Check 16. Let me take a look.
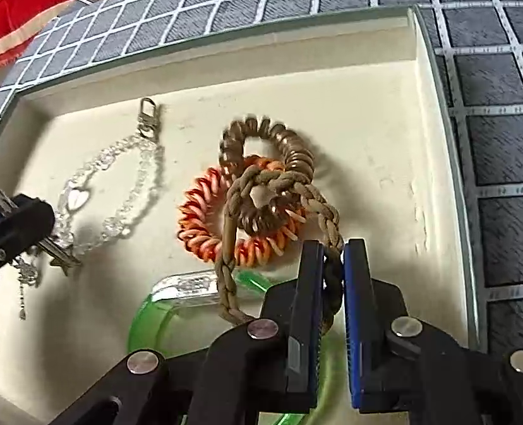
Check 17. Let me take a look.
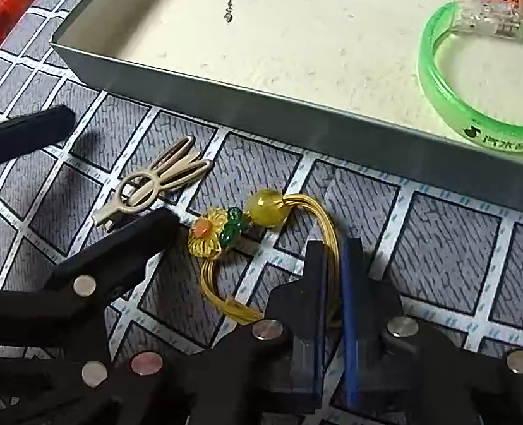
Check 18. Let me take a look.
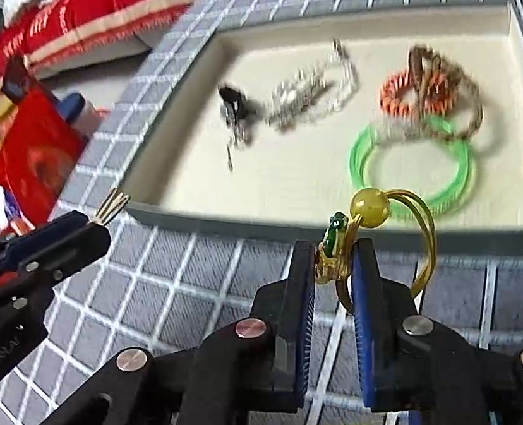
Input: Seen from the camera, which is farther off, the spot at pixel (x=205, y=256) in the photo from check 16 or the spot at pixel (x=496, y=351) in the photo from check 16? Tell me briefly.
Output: The spot at pixel (x=205, y=256) in the photo from check 16 is deeper.
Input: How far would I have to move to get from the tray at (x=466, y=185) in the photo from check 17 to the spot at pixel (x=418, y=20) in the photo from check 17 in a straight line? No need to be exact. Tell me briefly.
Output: ~88 mm
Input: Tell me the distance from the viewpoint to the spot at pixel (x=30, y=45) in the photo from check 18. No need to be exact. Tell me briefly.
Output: Looks like 1617 mm.
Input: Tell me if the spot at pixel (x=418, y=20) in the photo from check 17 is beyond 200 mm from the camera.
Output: No.
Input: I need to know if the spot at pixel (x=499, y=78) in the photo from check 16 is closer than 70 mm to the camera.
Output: No.
